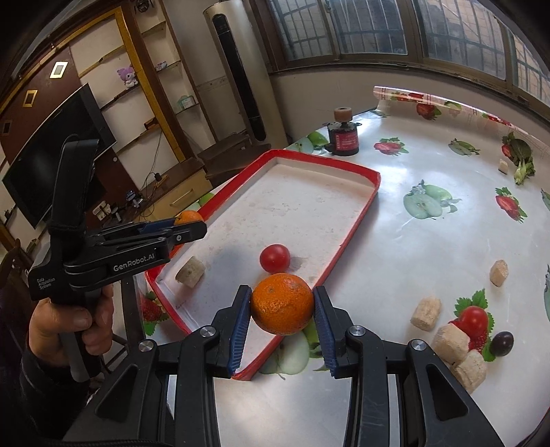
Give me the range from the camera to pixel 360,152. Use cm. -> Pixel 360,152 sits about 37.3cm away.
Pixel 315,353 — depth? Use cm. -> It's about 16.8cm away.
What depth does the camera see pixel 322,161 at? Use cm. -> Around 31.7cm.
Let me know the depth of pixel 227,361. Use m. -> That's 0.062m.
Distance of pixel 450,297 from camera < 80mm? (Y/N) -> N.
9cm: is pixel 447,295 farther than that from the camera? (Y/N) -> Y.
